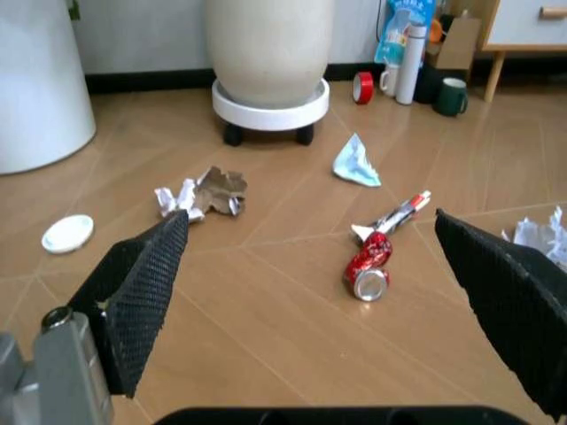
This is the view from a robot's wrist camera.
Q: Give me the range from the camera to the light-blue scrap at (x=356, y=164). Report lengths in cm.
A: About 79.0 cm from the camera.
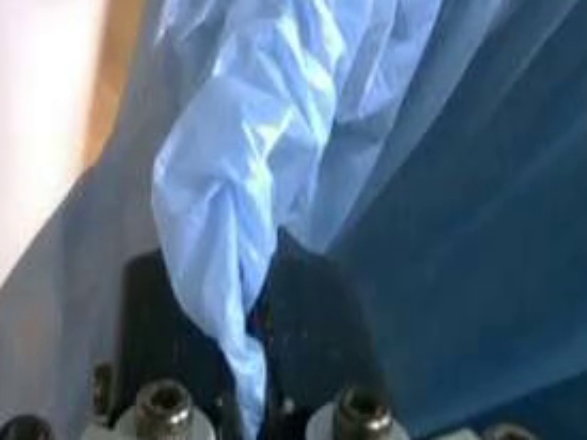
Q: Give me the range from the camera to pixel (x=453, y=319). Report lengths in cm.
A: About 23.7 cm from the camera.
